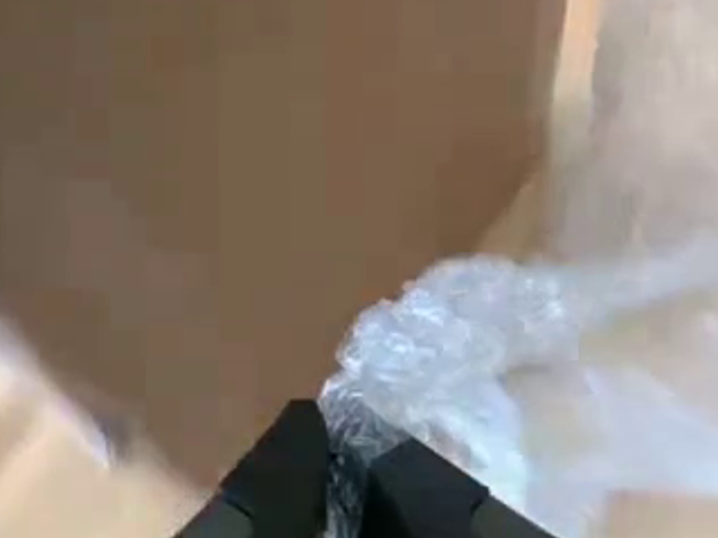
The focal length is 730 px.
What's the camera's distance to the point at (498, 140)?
Approximately 31.6 centimetres
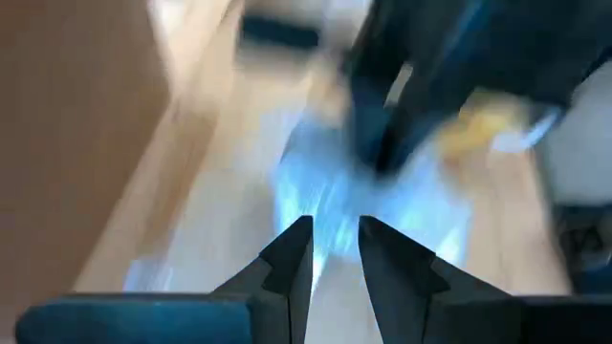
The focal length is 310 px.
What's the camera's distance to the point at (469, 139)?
Approximately 36.4 centimetres
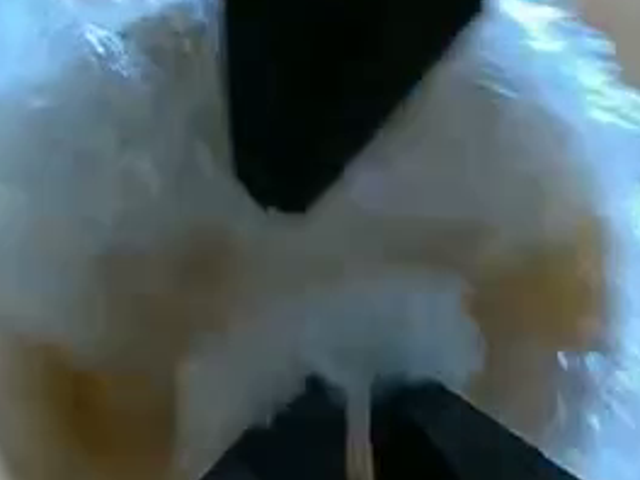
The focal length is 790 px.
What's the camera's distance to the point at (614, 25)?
Approximately 19.9 centimetres
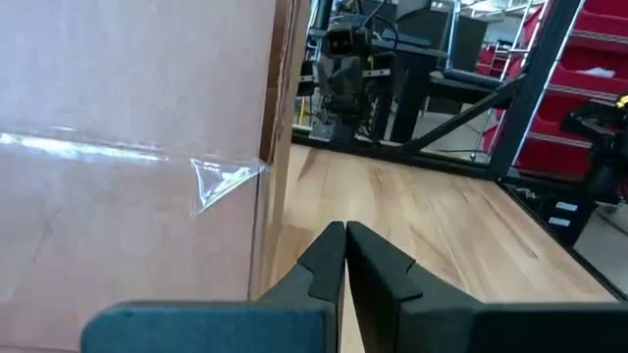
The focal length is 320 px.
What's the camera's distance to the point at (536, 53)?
Approximately 60.7 centimetres
